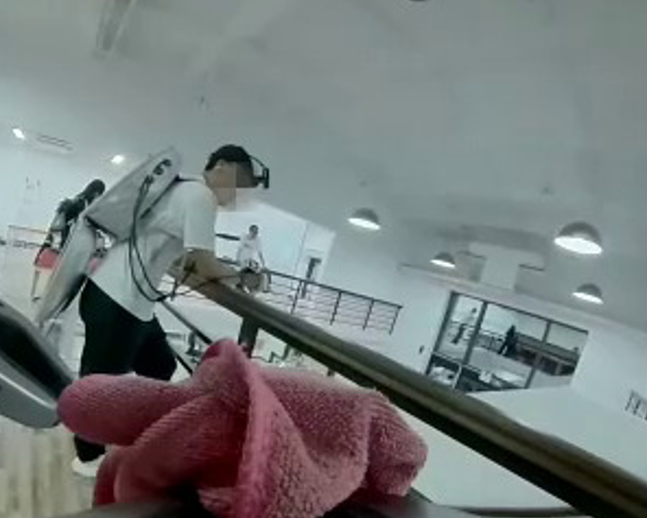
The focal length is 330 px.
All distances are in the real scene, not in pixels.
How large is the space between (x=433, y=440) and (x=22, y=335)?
234.0cm

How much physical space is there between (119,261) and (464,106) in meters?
4.355

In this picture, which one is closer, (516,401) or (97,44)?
(516,401)

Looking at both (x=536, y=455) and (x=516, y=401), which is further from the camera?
(x=516, y=401)

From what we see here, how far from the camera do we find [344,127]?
5.217m

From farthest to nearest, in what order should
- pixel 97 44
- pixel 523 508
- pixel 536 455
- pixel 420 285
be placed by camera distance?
pixel 420 285 → pixel 97 44 → pixel 523 508 → pixel 536 455

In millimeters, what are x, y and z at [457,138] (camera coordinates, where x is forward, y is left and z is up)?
(4757, -1932, 1739)

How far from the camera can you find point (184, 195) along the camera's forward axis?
125.5 centimetres

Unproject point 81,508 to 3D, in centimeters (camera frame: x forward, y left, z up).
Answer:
(90.1, 97.9, -101.2)

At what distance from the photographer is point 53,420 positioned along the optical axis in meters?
0.161

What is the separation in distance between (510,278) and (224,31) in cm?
627.9

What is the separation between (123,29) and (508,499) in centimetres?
573.9

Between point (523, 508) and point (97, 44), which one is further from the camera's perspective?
point (97, 44)

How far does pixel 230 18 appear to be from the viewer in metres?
3.377

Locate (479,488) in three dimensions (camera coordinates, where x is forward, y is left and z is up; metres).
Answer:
(1.669, -1.004, -1.318)

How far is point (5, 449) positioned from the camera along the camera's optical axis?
95.8cm

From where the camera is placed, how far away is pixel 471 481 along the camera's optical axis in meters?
1.720

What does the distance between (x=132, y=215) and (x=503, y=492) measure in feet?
7.767

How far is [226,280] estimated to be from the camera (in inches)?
53.83

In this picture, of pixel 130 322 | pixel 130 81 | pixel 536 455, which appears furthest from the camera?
pixel 130 81

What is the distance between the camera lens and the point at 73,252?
1017mm

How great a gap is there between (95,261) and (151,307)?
0.282 meters

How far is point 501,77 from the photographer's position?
11.276 ft
